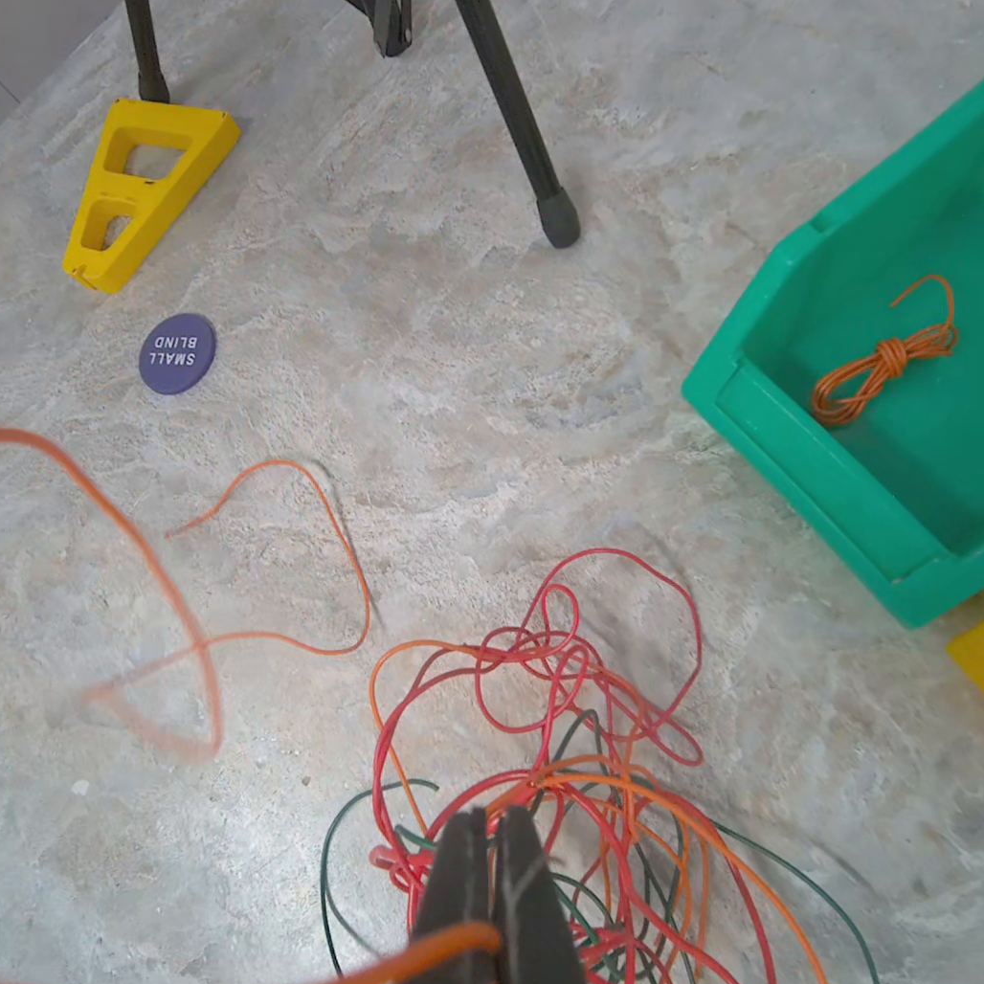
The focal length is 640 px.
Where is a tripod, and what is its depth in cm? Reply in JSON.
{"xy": [379, 7], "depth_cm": 36.0}
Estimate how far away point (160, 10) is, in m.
0.495
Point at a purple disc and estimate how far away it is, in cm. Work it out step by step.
Pixel: (181, 346)
Edge pixels: (146, 385), (208, 322)
Apparent size = √((208 - 146)² + (385 - 322)²) = 88 px
Actual size ≈ 5.0 cm
Distance = focal length · actual size / apparent size = 640 · 5.0 / 88 = 36.4 cm
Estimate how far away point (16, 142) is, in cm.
48.4
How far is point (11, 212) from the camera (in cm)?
46.2
